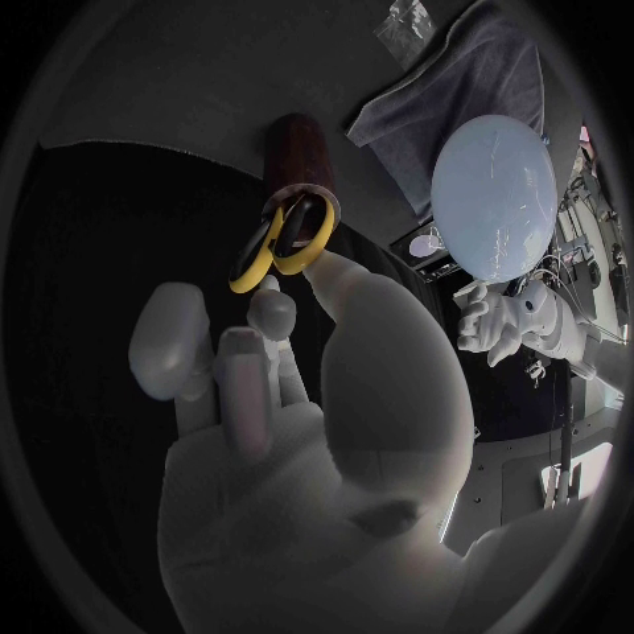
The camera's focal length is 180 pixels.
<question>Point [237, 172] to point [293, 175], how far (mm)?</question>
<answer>Roughly 141 mm</answer>
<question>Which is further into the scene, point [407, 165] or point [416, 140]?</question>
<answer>Point [407, 165]</answer>
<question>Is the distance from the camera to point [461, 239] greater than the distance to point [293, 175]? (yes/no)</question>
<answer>Yes</answer>
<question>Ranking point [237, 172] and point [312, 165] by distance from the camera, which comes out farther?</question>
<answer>Point [237, 172]</answer>
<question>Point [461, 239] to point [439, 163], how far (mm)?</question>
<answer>Roughly 89 mm</answer>
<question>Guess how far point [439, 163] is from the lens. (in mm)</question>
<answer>Roughly 167 mm</answer>
